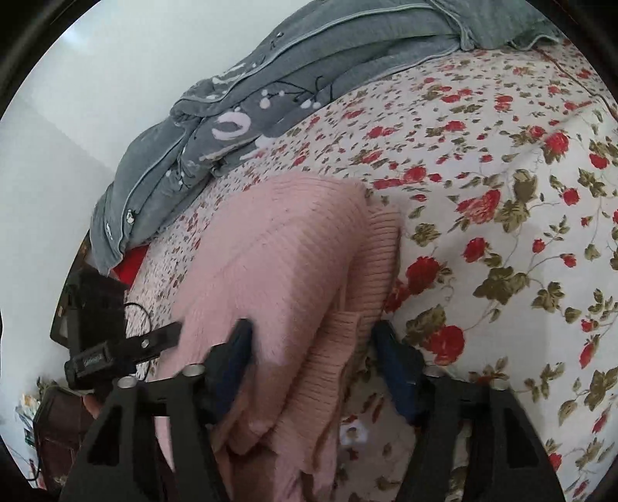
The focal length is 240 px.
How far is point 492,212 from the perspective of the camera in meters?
0.096

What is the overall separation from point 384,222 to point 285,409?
0.354 ft

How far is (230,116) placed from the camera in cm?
39.6

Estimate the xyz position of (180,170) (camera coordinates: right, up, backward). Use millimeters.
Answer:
(-344, 242, -513)

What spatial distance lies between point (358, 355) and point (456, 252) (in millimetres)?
69

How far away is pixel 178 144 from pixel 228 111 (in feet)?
0.656

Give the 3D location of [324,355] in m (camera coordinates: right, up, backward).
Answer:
(0.005, -0.040, -0.100)

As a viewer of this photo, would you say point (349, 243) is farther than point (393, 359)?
Yes

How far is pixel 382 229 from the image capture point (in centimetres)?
12.2

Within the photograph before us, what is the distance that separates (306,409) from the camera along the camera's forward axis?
0.305ft

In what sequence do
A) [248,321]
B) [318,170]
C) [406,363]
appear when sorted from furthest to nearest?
[318,170], [248,321], [406,363]

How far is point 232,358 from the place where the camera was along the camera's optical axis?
0.083 m

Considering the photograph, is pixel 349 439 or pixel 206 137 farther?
pixel 206 137

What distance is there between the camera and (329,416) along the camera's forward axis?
0.089m

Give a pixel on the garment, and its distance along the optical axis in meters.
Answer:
(285, 262), 0.101 meters

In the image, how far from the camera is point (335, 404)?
0.294 feet

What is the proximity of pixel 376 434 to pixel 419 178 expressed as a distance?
156mm

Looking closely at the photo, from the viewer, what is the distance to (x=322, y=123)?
0.326 metres
